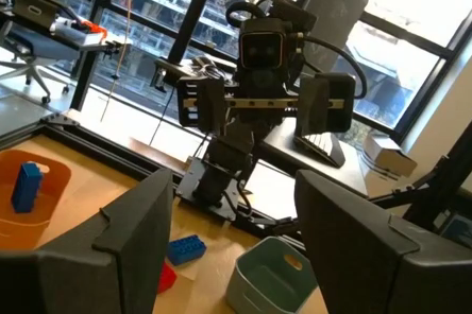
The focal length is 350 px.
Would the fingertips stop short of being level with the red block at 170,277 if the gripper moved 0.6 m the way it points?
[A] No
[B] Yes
[A] No
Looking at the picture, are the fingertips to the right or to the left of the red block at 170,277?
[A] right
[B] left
[A] right
